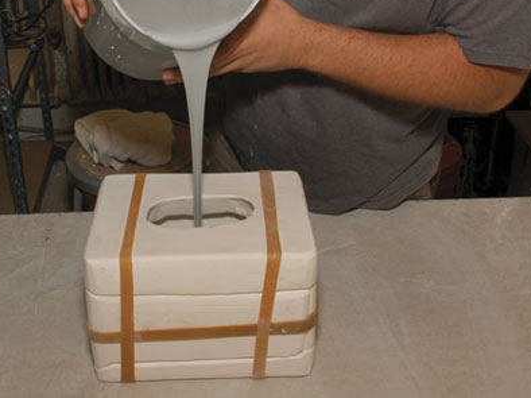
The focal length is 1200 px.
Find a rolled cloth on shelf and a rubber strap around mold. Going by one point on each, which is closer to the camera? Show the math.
Rolled cloth on shelf: at (126, 138), depth: about 235.1 cm
Rubber strap around mold: at (206, 332), depth: about 124.6 cm
Compare the depths: 124.6 < 235.1
Answer: rubber strap around mold
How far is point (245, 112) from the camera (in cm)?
162.8
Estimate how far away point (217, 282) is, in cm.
121.9
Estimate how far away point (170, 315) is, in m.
1.23
